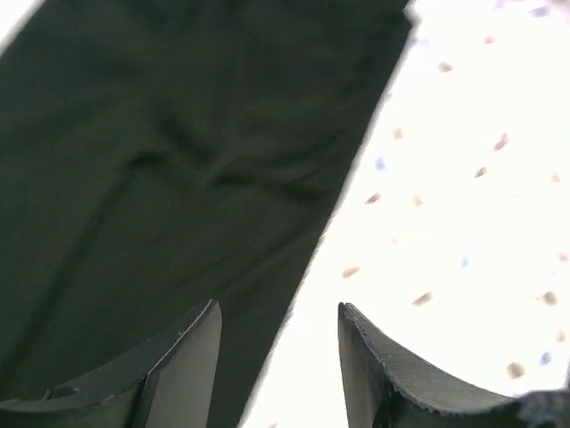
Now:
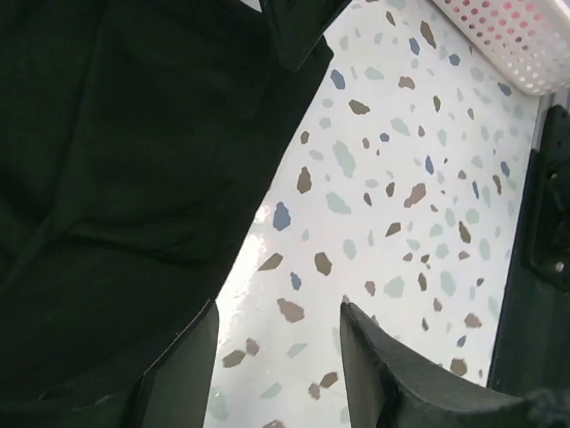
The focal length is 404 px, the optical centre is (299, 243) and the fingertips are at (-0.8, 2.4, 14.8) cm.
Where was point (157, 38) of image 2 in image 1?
[278, 26]
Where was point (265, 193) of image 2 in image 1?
[365, 141]
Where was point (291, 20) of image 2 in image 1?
[378, 0]
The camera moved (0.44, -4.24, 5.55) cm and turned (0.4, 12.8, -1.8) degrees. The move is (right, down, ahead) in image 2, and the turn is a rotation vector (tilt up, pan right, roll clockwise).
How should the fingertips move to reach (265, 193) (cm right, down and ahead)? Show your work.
In image 1: (365, 141)
Lens distortion: small
With the camera's turn undone = (365, 141) rotated by (-0.4, -12.8, 1.8) degrees = (277, 146)
Shift in y = 146 - 193 = -47 px
Pixels from centre = 146 - 243 = -97 px
Depth = (focal length * move down - pixels from centre * move ahead) / shift = (404 * (-4.24) - (-97) * 5.55) / (-47) = (-1712.96 - (-538.35)) / (-47) = -1174.61 / (-47) = 25.0 cm
Right of the camera = (x - centre x) * depth / focal length = (265 - 299) * 25.0 / 404 = -2.1 cm
Down from the camera = (y - centre y) * depth / focal length = (193 - 243) * 25.0 / 404 = -3.1 cm
From the fingertips = (right, down, depth) - fingertips = (-2.1, -3.1, 25.0) - (-0.8, 2.4, 14.8) = (-1.3, -5.5, 10.2) cm
Between the fingers? no
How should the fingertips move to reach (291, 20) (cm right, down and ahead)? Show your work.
In image 1: (378, 0)
Lens distortion: too large to triangulate
Estimated depth ~ 20.1 cm
Right of the camera = (x - centre x) * depth / focal length = (291 - 299) * 20.1 / 404 = -0.4 cm
Down from the camera = (y - centre y) * depth / focal length = (20 - 243) * 20.1 / 404 = -11.1 cm
From the fingertips = (right, down, depth) - fingertips = (-0.4, -11.1, 20.1) - (-0.8, 2.4, 14.8) = (0.4, -13.5, 5.3) cm
Between the fingers? no
